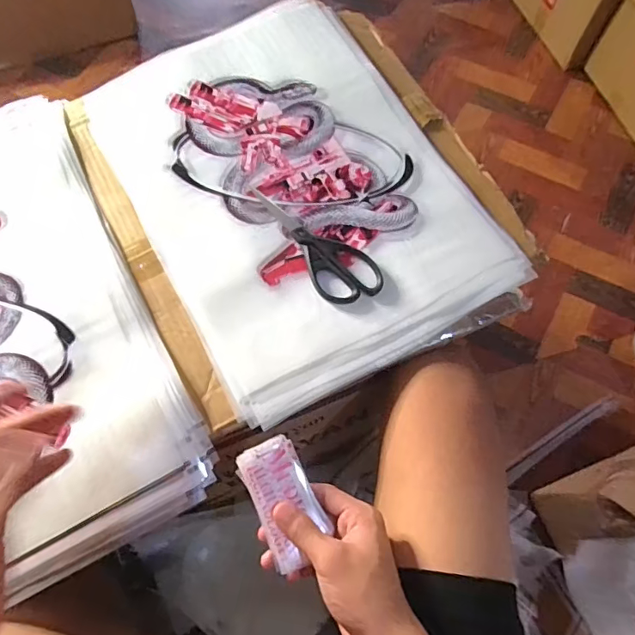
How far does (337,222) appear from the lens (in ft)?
1.849

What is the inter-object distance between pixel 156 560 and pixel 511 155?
1200mm

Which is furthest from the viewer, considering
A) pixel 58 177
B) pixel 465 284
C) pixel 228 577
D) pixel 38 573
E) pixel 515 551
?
pixel 515 551

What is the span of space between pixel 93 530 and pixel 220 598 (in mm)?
410

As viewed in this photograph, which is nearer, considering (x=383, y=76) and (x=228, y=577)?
(x=383, y=76)

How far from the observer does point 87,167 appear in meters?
0.601

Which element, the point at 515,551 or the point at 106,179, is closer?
the point at 106,179

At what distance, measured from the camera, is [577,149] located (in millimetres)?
1262

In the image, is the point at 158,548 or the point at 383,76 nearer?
the point at 383,76

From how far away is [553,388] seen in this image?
40.63 inches

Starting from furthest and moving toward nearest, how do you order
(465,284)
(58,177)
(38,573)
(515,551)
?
(515,551)
(58,177)
(465,284)
(38,573)

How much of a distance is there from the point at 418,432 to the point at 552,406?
67.4cm

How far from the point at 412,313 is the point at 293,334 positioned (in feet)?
0.415

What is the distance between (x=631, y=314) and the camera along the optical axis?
108.6 cm

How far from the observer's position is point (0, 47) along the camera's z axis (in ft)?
4.139

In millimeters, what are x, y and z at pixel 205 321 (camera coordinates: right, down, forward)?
(-119, 5, 520)

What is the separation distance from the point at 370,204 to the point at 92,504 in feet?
1.386

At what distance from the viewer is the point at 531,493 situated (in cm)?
94.2

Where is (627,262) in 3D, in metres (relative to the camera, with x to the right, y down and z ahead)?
(0.715, -0.127, 1.151)

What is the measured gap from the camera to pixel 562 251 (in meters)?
1.171

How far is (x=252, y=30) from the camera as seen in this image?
662 mm

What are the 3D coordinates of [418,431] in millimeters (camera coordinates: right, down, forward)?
(96, 109, 472)

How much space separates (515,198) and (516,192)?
0.015 metres
